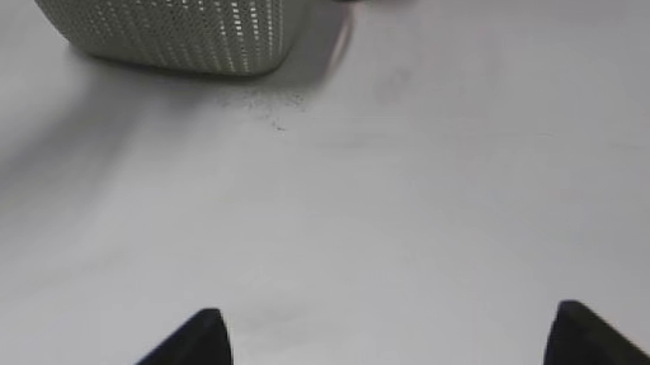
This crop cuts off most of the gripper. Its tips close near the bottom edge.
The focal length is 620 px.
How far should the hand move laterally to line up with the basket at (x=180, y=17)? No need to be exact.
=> left by 5 inches
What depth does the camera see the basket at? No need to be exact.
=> approximately 16 inches
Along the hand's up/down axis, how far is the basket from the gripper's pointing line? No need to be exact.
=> up by 1 inch
